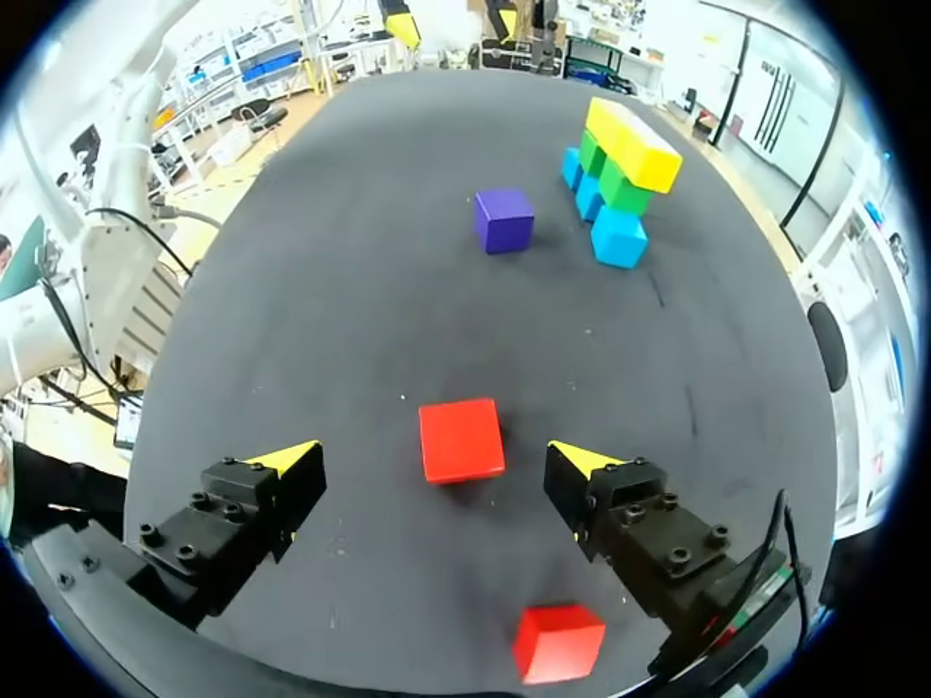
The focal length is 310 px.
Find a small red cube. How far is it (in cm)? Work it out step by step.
Pixel: (460, 432)
Edge pixels: (422, 446), (500, 436)
Size in the image = √((500 - 422)² + (446 - 436)²) = 79 px
True size ≈ 3.0 cm
Depth = focal length × true size / size in the image = 310 × 3.0 / 79 = 11.8 cm
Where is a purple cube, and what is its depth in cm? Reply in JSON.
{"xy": [502, 210], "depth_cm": 17.4}
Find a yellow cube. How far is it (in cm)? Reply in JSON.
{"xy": [648, 160], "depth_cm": 12.8}
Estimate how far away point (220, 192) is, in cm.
168.2
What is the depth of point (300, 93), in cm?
286.8
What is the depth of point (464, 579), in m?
0.108
